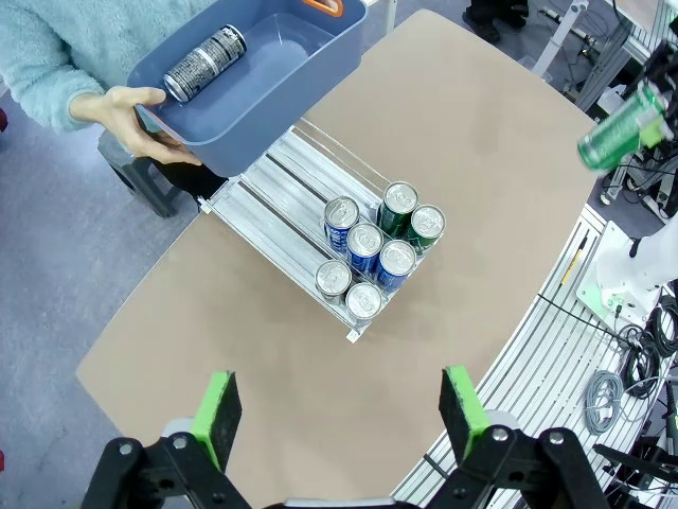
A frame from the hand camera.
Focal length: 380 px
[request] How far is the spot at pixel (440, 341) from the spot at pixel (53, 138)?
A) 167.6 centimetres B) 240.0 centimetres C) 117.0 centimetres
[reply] B
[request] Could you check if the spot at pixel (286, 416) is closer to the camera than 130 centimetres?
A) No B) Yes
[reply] B
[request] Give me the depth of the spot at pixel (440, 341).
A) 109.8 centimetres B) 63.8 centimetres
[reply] B
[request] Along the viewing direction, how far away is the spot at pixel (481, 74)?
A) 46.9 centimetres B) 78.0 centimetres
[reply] B
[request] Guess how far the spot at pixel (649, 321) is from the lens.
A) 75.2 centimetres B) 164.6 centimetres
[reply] A
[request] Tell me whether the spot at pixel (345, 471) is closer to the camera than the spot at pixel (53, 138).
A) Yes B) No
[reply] A
